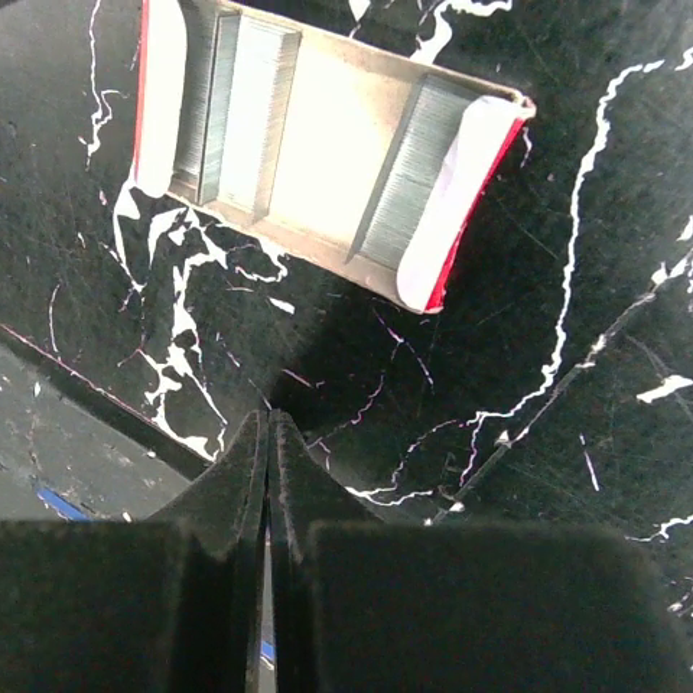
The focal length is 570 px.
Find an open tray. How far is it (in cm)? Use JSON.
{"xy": [318, 137], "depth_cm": 10.5}
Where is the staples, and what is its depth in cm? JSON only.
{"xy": [246, 109], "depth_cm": 10.8}
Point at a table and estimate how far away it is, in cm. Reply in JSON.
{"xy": [621, 289], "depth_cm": 9.8}
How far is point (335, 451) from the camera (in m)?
0.148
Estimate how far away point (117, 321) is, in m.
0.161
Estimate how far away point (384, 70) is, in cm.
9.7
